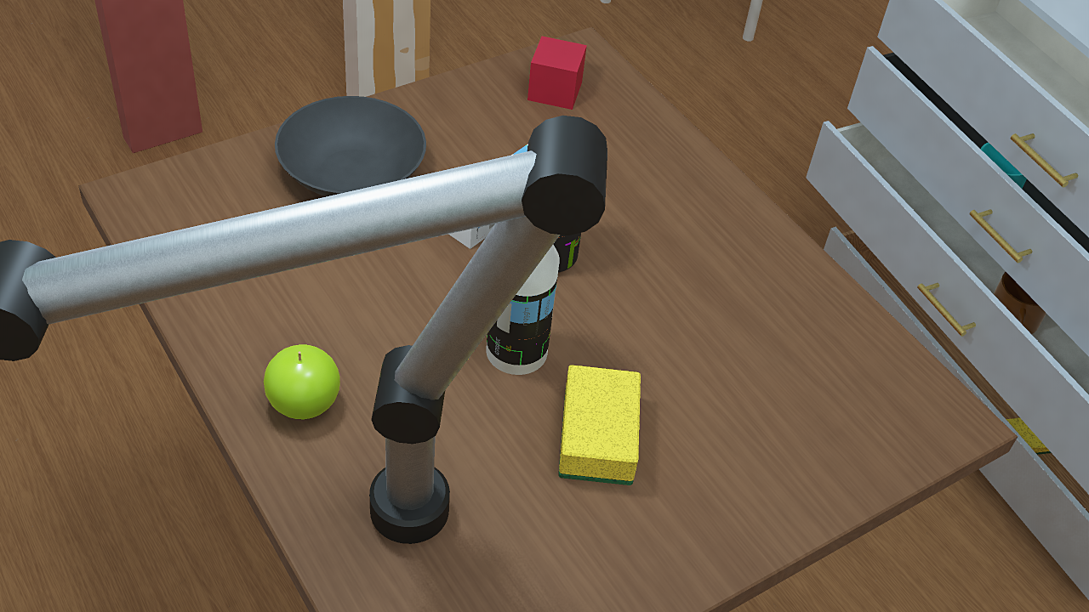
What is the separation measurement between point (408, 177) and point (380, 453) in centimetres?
34.6

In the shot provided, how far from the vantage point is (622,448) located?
1159mm

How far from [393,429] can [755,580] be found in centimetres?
36.0

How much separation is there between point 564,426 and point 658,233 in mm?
327

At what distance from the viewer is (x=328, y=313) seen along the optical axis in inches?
50.91

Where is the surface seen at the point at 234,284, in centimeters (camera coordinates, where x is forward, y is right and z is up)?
(130.9, -32.1, 2.2)

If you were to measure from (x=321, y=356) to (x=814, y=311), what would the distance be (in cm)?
52.8

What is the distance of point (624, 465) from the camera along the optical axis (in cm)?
115.6

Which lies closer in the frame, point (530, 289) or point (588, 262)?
point (530, 289)

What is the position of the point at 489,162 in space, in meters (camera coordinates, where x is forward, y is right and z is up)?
(0.824, -0.036, 0.093)

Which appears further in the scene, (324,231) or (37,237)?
(37,237)

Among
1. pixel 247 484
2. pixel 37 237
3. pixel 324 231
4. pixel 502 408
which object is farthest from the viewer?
pixel 37 237

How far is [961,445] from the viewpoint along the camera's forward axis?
1.244 meters

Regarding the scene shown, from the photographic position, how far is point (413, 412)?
3.229 feet

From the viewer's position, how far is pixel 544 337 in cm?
123.3

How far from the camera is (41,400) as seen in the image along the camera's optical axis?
2271mm

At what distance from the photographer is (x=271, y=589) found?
80.91 inches

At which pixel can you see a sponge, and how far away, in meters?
(601, 425), 1.175 meters
